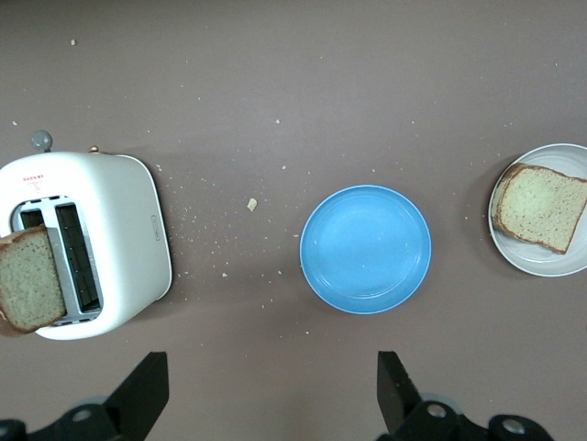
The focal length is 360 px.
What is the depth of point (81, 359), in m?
0.592
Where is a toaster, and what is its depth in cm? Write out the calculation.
Location: (94, 199)
Opposite edges: (64, 151), (105, 332)
Apparent size = √((105 - 64)² + (332 - 151)²) = 186 px
True size ≈ 21.4 cm
Depth = focal length · true size / apparent size = 360 · 21.4 / 186 = 41.4 cm
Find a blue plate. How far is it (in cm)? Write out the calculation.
Location: (365, 243)
Opposite edges: (300, 249), (430, 249)
Apparent size = 430 - 300 = 130 px
True size ≈ 19.8 cm
Depth = focal length · true size / apparent size = 360 · 19.8 / 130 = 54.8 cm
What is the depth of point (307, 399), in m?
0.592
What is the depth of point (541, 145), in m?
0.537
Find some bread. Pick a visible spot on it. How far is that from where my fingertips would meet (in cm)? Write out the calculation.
Where the fingertips would meet: pixel (274, 359), depth ≈ 16.4 cm
Bread: pixel (538, 202), depth ≈ 51.6 cm
Ahead = object depth - fingertip depth = 51.6 - 16.4 = 35.2 cm
Right of the fingertips ≈ 36.5 cm
Down from the fingertips ≈ -9.4 cm
Total distance = √(ahead² + right² + down²) = √(35.2² + 36.5² + (-9.4)²) = 51.6 cm
